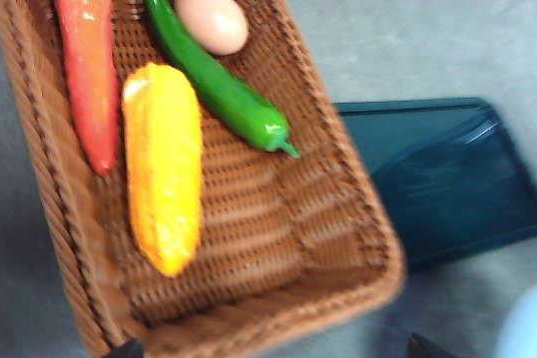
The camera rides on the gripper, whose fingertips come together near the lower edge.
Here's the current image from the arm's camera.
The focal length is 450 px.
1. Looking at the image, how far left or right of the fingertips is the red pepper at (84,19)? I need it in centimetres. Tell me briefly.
Something like 12.0 centimeters to the left.
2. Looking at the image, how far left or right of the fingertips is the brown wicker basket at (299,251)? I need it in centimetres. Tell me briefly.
Something like 1.6 centimeters to the right.
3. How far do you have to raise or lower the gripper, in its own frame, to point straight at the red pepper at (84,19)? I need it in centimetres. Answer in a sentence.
Go 10.0 centimeters up.
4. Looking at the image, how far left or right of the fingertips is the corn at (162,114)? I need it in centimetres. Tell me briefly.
Something like 7.0 centimeters to the left.
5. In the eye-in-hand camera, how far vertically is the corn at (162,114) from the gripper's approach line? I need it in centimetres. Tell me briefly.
Estimate: 4.6 centimeters up.
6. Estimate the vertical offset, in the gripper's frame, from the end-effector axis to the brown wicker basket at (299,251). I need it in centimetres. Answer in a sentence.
Go 5.4 centimeters down.
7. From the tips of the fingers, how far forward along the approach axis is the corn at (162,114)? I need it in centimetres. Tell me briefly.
17.6 centimeters or so.
